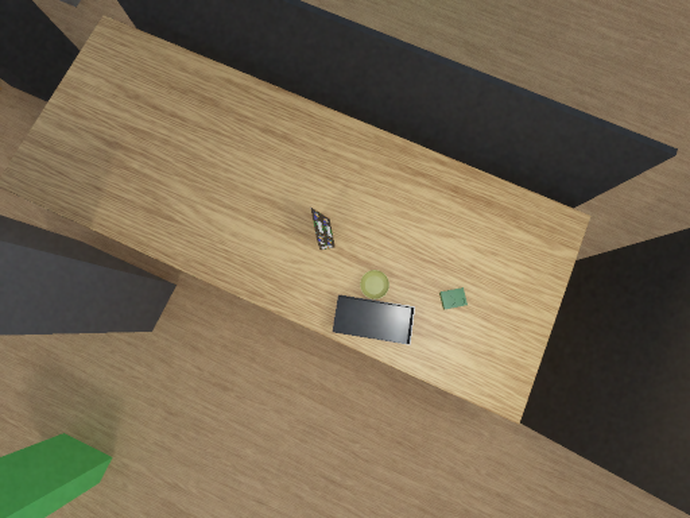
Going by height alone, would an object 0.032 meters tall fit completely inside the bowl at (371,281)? no
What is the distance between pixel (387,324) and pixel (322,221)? 0.363 meters
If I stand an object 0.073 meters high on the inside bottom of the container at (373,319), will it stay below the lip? no
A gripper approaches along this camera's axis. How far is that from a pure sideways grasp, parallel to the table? 80°
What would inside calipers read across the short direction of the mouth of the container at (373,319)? 0.105 meters
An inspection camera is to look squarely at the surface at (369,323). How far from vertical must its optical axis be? 0°
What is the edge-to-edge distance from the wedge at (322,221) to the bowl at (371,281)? 0.126 meters
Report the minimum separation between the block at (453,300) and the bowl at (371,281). 0.155 meters
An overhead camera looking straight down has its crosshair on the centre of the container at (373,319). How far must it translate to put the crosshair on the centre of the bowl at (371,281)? 0.104 meters
